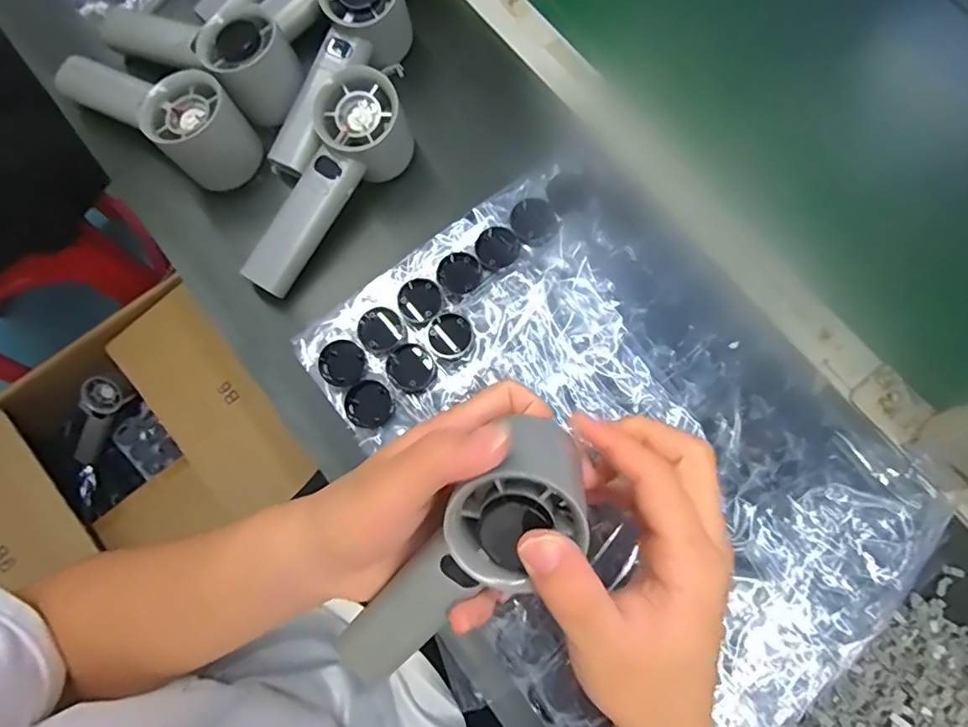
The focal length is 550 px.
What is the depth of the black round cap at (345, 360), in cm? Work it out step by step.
Opposite edges: (317, 363), (366, 363)
Real size ~ 3.2 cm
Size in pixels = 366 - 317 = 49 px
Distance from the camera = focal length * real size / size in pixels = 550 * 3.2 / 49 = 35.9 cm
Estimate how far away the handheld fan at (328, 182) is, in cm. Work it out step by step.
Opposite edges: (378, 70), (280, 299)
Real size ~ 17.3 cm
Size in pixels = sqrt((378 - 280)**2 + (299 - 70)**2) = 249 px
Distance from the camera = focal length * real size / size in pixels = 550 * 17.3 / 249 = 38.2 cm
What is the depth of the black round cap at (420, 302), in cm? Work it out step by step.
Opposite edges: (420, 278), (420, 326)
Real size ~ 3.1 cm
Size in pixels = 326 - 278 = 48 px
Distance from the camera = focal length * real size / size in pixels = 550 * 3.1 / 48 = 35.5 cm
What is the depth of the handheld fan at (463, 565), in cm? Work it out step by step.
Opposite edges: (562, 426), (364, 683)
Real size ~ 15.2 cm
Size in pixels = sqrt((562 - 364)**2 + (683 - 426)**2) = 324 px
Distance from the camera = focal length * real size / size in pixels = 550 * 15.2 / 324 = 25.8 cm
